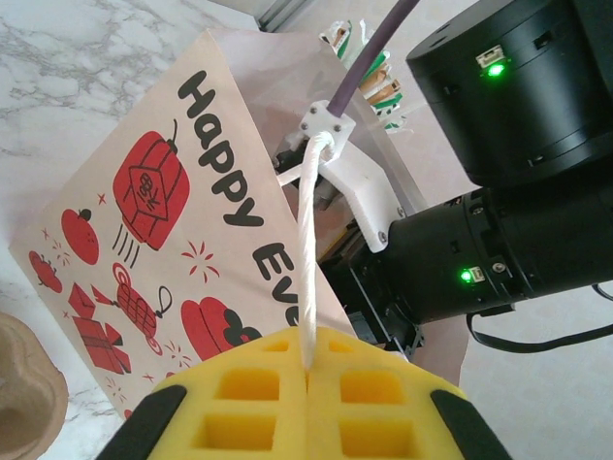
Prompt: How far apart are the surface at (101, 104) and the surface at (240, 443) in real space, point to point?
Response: 0.437 meters or so.

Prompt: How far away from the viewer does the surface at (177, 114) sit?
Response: Approximately 0.164 meters.

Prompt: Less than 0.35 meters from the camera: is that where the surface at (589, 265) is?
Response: yes

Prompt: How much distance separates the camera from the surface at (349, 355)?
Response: Roughly 0.076 meters.

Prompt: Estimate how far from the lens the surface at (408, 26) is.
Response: 0.624 meters or so.

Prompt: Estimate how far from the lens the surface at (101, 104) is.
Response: It's about 0.404 meters away.

